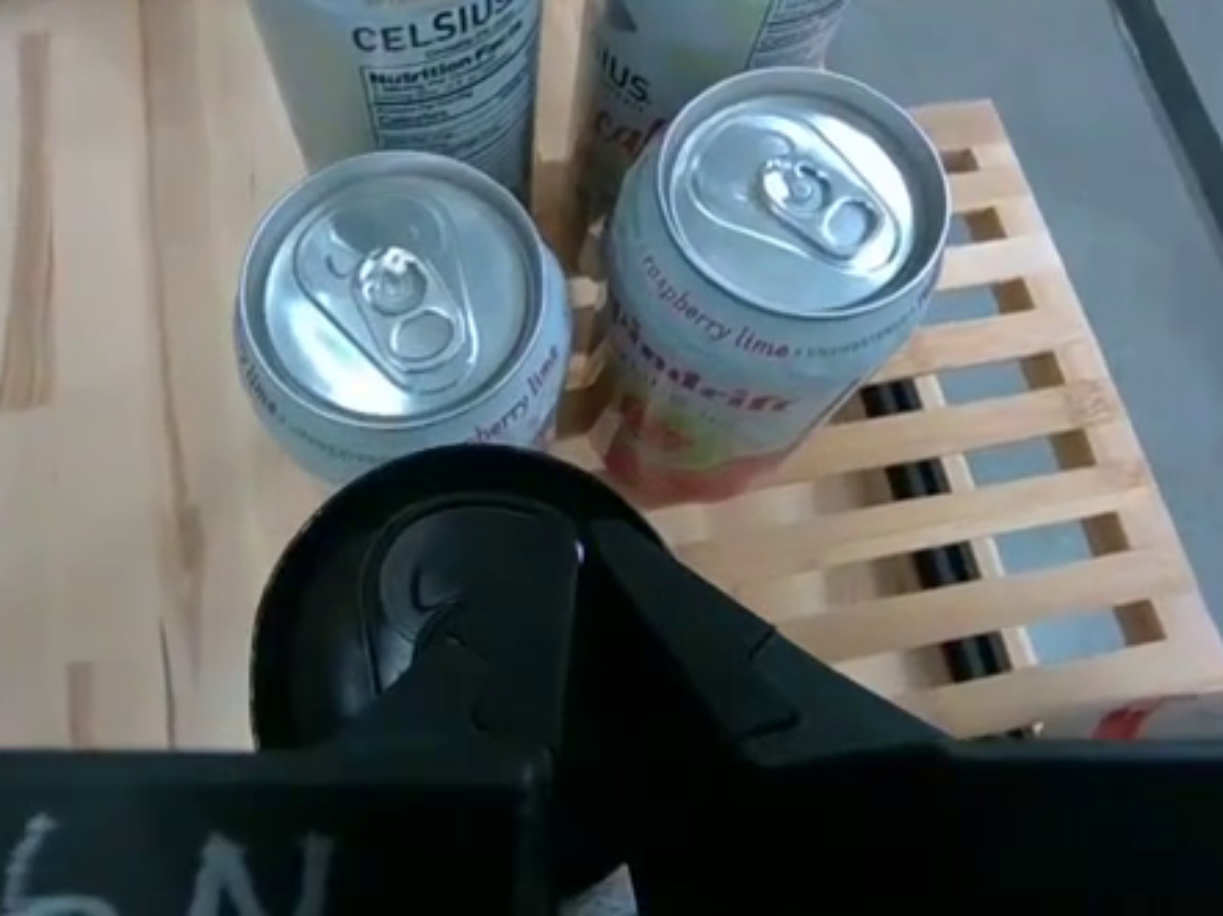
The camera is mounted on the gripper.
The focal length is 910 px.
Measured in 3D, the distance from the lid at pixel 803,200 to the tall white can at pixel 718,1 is 4.1 centimetres.
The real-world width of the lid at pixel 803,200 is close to 5.2 centimetres.
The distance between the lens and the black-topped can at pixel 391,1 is 14.5 centimetres.
